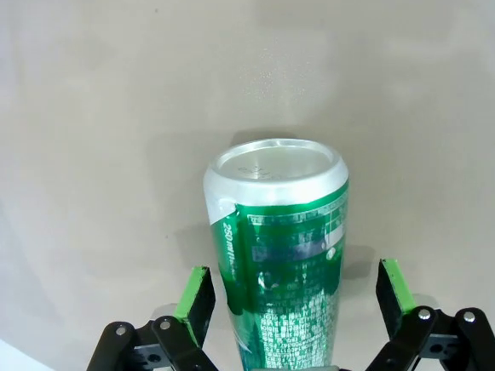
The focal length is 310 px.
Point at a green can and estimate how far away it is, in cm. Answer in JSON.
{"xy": [277, 219], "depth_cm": 9.9}
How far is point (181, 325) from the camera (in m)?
0.095
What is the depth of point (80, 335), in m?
0.248
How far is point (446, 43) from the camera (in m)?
0.112
